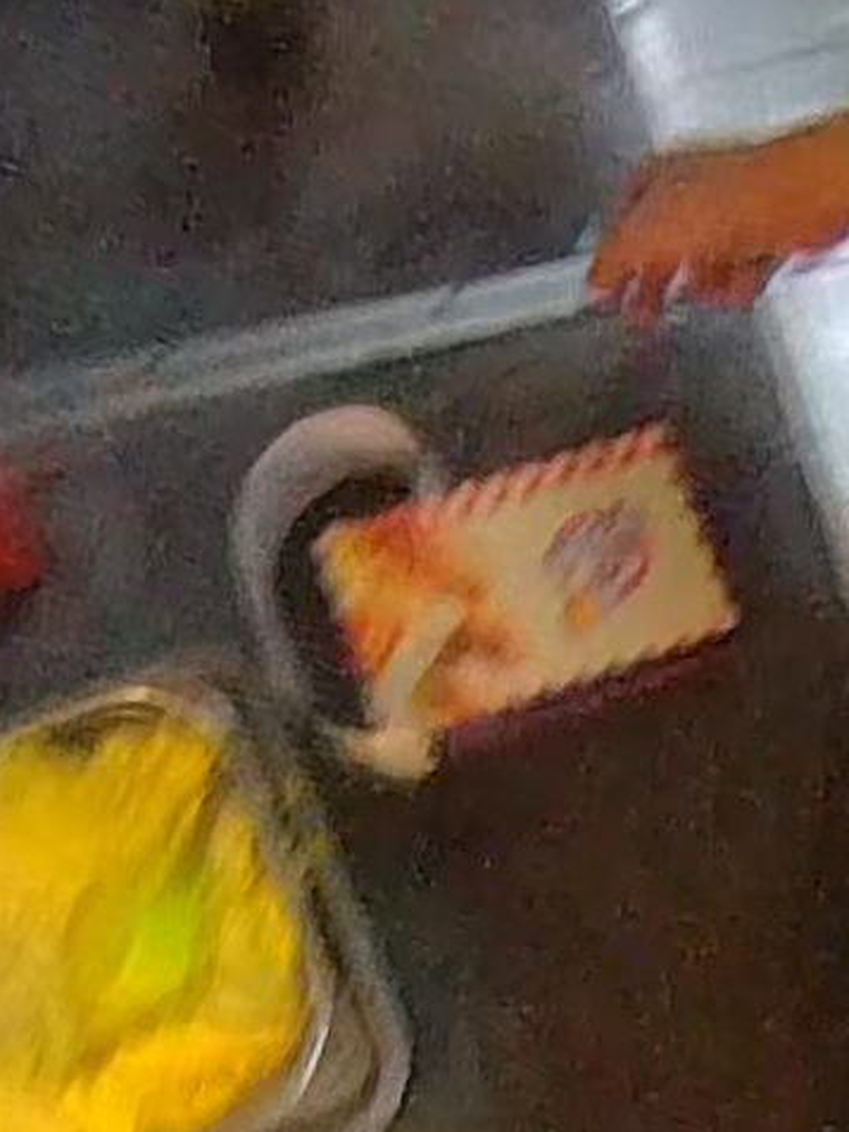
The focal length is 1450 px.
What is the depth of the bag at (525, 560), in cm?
69.7
